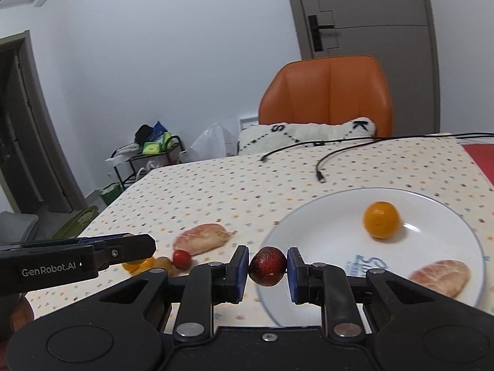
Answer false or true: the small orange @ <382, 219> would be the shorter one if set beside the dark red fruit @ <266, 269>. False.
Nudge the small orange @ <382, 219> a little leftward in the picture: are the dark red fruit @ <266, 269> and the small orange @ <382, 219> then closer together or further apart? Closer together.
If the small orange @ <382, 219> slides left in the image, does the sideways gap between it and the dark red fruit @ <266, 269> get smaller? Yes.
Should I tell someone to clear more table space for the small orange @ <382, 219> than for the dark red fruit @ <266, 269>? Yes.
